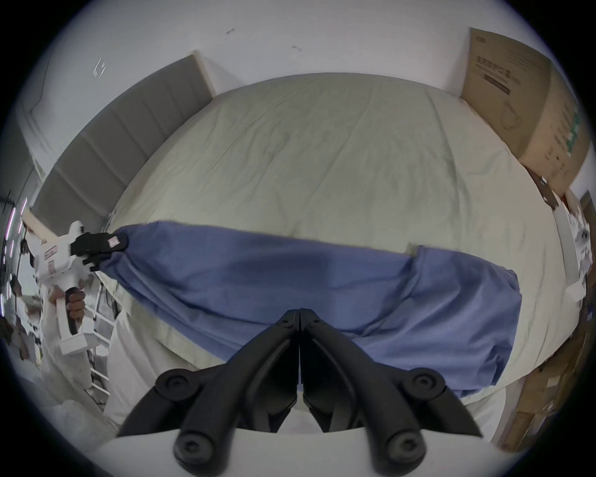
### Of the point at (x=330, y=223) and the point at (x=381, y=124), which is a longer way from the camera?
The point at (x=381, y=124).

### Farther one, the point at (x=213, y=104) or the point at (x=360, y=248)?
The point at (x=213, y=104).

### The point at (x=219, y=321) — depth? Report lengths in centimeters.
Approx. 19.0 cm.

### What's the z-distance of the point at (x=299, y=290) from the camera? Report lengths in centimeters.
Approx. 19.5 cm.

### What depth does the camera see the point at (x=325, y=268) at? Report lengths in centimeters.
Approx. 20.1 cm.

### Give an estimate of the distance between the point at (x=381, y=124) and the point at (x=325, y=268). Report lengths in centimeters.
Approx. 35.8 cm.

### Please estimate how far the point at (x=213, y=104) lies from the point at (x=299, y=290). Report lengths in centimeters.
Approx. 101.4 cm.

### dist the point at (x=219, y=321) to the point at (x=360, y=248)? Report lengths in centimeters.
Approx. 19.6 cm.

